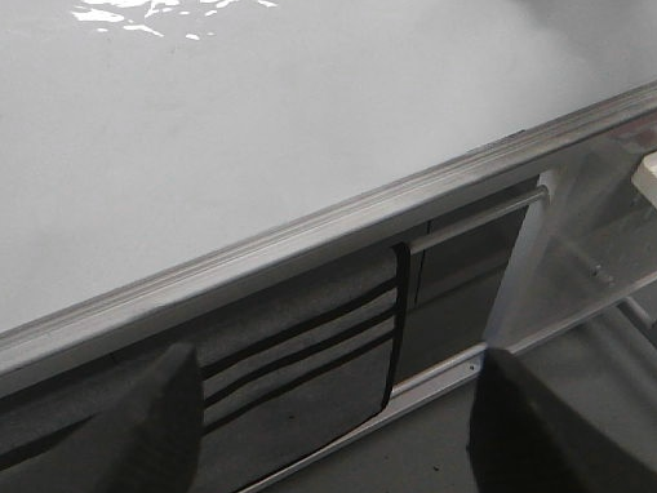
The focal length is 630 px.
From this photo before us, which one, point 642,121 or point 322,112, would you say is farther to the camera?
point 642,121

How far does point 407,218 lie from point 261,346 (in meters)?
0.16

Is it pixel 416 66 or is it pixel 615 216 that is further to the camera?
pixel 615 216

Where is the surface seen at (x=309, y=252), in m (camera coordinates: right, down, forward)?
(-0.011, 0.003, 0.355)

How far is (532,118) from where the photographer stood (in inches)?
15.40

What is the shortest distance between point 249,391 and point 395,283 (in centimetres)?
14.1

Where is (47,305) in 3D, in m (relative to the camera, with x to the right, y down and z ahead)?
(-0.135, 0.028, 0.313)

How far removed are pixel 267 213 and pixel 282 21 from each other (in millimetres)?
100

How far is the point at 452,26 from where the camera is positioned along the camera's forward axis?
13.86 inches

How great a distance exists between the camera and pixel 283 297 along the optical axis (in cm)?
44.8

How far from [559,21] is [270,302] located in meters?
0.26

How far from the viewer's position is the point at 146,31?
290mm

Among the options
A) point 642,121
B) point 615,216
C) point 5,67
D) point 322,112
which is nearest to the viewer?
point 5,67

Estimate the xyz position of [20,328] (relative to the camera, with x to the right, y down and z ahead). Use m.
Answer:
(-0.146, 0.038, 0.310)

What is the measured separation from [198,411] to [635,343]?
1312mm

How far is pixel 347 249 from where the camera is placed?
0.39 meters

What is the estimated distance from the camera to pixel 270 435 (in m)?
0.59

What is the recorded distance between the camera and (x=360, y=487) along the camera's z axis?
1.09m

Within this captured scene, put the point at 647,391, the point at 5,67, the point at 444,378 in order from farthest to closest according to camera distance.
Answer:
1. the point at 647,391
2. the point at 444,378
3. the point at 5,67

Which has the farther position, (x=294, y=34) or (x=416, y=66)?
(x=416, y=66)

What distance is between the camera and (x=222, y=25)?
0.994 feet

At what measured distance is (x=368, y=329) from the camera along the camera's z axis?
1.730 feet

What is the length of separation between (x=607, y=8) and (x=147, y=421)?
0.40 metres
